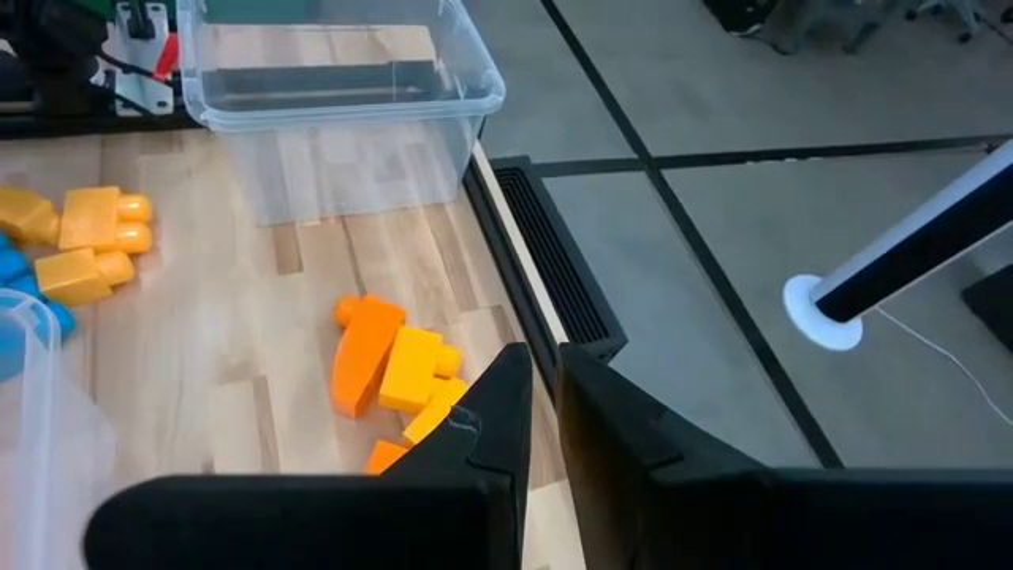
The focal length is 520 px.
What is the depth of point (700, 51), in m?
2.647
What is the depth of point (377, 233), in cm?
52.4
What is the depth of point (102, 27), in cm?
46.3
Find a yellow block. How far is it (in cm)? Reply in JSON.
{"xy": [29, 220], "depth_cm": 41.7}
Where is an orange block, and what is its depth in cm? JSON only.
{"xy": [371, 319], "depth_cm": 43.7}
